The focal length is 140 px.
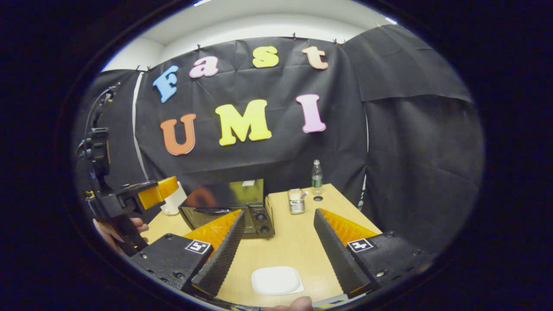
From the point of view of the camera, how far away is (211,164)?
2.824ft

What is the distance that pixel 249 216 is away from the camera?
1.342 feet

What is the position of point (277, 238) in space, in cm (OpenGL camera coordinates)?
(0.0, -33.8, -44.0)

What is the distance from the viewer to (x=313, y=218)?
52.5 centimetres

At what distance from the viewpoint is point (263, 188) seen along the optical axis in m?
0.531

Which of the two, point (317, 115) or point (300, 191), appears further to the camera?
point (317, 115)

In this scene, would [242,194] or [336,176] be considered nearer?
[242,194]

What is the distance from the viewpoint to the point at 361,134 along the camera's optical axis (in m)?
0.917

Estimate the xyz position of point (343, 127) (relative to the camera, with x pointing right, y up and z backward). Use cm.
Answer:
(48.4, 26.0, -91.6)

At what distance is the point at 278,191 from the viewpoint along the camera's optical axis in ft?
3.070

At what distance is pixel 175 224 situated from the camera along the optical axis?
0.487m

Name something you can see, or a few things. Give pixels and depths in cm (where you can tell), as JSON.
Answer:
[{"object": "bottle", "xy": [317, 174], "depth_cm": 73.1}, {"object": "electric oven", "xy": [229, 209]}, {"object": "clear container", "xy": [296, 201]}, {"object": "desk", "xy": [293, 242], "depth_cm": 41.0}, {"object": "white plate", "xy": [276, 280]}]

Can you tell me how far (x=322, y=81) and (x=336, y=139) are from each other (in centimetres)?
51.4

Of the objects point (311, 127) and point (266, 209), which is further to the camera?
point (311, 127)

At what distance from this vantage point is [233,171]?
34.66 inches

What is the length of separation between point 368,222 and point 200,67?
146.1 cm

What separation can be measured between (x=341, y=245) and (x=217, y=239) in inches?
3.57

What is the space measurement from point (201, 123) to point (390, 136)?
1270 millimetres
